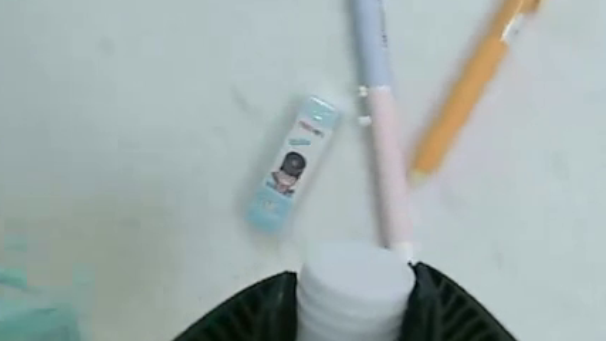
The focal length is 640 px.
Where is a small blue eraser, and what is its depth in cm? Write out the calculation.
Position in the image: (293, 169)
Opposite edges: (260, 230), (327, 103)
Size in the image = √((327 − 260)² + (230 − 103)²) = 144 px
True size ≈ 6.1 cm
Depth = focal length × true size ÷ size in the image = 640 × 6.1 ÷ 144 = 27.1 cm
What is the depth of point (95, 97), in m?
0.275
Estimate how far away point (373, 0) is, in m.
0.255
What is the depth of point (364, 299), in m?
0.121
